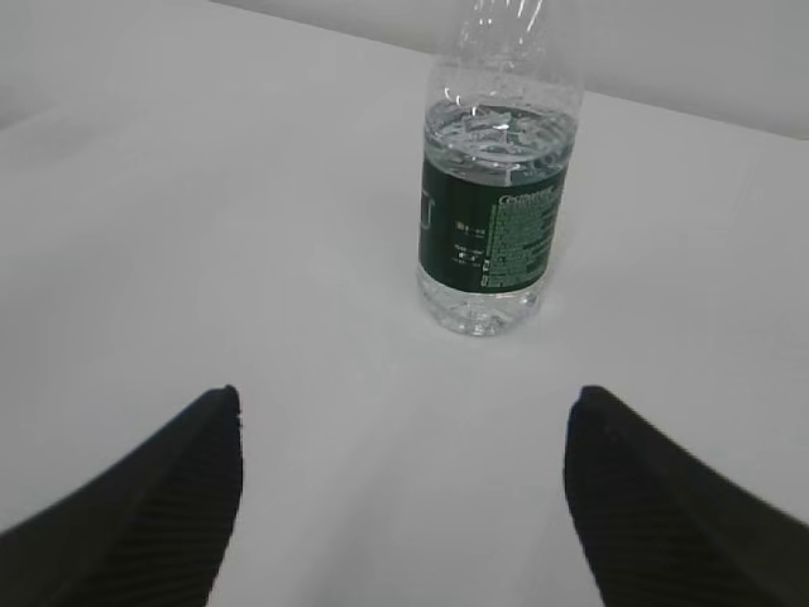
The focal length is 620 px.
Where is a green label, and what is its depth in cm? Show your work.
Position in the image: (487, 234)
Opposite edges: (421, 223), (553, 234)
Size in pixels = sqrt((553 - 421)^2 + (234 - 223)^2) = 132 px
True size: about 5.6 cm
Distance = focal length * true size / size in pixels = 620 * 5.6 / 132 = 26.3 cm
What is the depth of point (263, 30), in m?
0.568
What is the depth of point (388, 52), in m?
0.539
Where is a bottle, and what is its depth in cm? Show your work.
Position in the image: (503, 89)
Opposite edges: (423, 158), (566, 171)
Size in pixels = sqrt((566 - 423)^2 + (171 - 158)^2) = 144 px
True size: about 5.6 cm
Distance = focal length * true size / size in pixels = 620 * 5.6 / 144 = 24.1 cm
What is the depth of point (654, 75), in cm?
48.9
